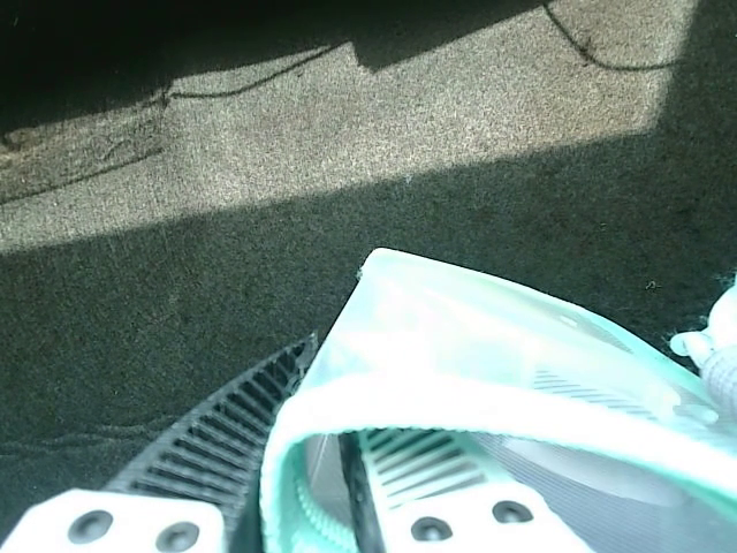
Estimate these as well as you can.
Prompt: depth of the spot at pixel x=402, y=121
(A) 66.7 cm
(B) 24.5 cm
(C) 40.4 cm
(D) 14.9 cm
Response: (B) 24.5 cm

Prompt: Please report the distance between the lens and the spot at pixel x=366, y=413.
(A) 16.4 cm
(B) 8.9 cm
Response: (B) 8.9 cm

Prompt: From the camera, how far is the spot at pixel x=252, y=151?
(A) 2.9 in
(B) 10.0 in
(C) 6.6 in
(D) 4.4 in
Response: (B) 10.0 in

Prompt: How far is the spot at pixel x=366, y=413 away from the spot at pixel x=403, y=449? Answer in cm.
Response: 1.1 cm

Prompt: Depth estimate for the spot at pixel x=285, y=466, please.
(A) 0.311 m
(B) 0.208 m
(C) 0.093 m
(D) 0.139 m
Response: (C) 0.093 m

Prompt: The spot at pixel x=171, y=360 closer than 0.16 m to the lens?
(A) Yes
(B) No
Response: (B) No

